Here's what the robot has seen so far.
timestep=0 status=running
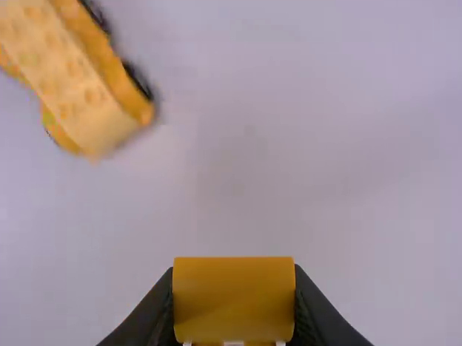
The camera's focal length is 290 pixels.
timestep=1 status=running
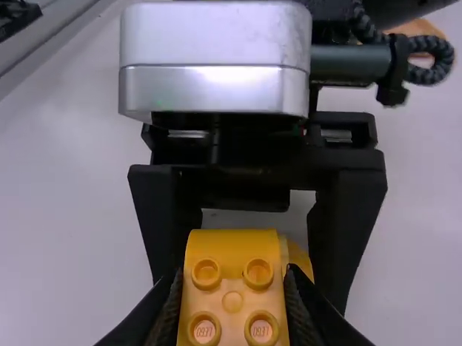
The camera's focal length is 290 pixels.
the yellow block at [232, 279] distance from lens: 90 millimetres
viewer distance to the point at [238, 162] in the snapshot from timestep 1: 112 millimetres
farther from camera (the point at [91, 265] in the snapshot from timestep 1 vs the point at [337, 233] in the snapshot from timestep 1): The point at [91, 265] in the snapshot from timestep 1
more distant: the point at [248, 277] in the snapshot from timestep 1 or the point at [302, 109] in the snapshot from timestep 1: The point at [248, 277] in the snapshot from timestep 1
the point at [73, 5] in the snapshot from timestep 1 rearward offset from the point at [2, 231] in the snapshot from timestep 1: 229 millimetres
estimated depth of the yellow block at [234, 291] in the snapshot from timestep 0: 75 millimetres
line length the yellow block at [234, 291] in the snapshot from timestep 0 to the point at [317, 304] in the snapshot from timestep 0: 21 millimetres
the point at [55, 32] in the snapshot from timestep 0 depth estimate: 145 millimetres
